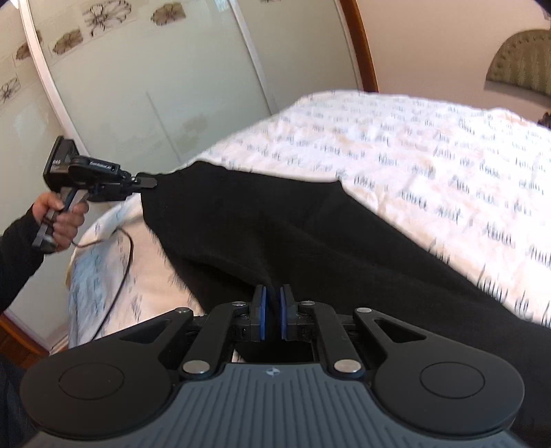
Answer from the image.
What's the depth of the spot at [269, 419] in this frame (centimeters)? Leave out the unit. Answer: 4.1
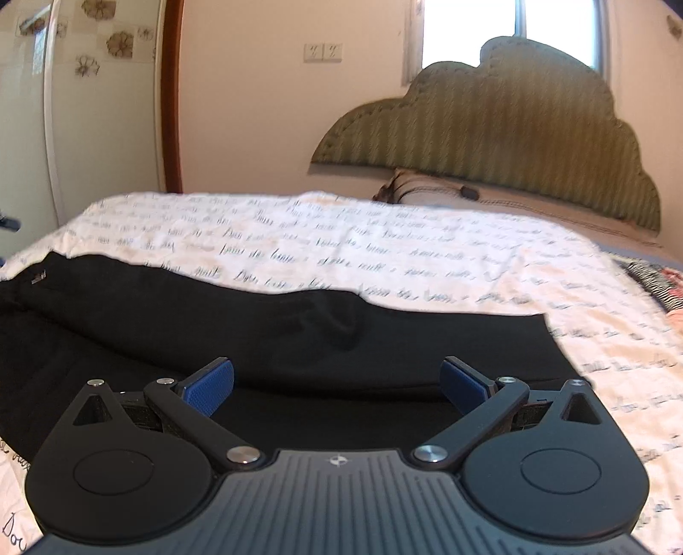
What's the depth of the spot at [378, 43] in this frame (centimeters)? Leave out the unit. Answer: 109.9
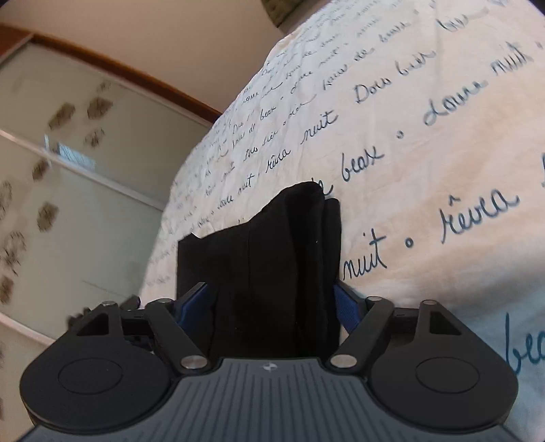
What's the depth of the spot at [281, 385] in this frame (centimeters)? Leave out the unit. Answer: 4.9
